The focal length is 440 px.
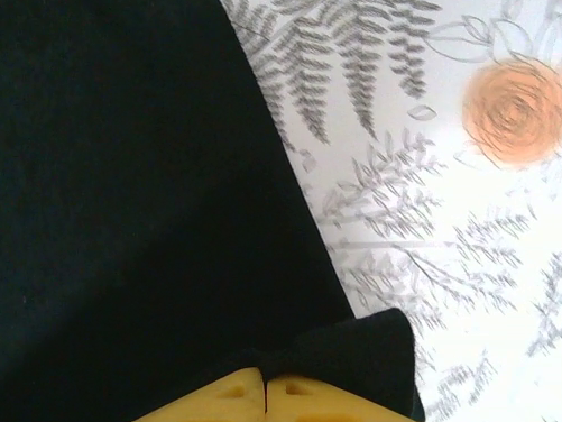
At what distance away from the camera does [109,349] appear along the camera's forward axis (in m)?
0.152

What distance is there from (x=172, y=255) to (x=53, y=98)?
7.0cm

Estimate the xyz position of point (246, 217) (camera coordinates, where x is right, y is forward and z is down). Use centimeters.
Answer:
(-1.3, 15.7, 0.2)

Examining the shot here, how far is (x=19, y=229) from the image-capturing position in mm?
150

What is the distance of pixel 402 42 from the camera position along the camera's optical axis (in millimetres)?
165

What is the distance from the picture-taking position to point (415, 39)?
16.6 cm

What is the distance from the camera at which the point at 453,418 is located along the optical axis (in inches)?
6.63

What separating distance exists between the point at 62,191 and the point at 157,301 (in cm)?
5.2

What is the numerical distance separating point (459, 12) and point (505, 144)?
0.170 ft

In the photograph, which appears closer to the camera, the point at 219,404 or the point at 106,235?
the point at 219,404

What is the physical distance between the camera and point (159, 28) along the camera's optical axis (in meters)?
0.154

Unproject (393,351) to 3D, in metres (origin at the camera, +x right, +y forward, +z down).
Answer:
(0.026, 0.101, 0.032)

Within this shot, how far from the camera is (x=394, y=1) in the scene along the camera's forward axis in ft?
0.540

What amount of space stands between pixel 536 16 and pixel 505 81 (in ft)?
0.089

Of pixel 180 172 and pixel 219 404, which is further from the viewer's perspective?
pixel 180 172

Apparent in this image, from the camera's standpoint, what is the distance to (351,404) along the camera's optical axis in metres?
0.073

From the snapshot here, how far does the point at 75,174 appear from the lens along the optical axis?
0.497ft

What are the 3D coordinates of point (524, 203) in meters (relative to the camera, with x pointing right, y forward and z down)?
(0.092, 0.170, -0.003)

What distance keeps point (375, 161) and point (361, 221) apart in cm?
2.3

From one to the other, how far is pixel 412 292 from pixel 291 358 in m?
0.089

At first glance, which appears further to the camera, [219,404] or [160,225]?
[160,225]
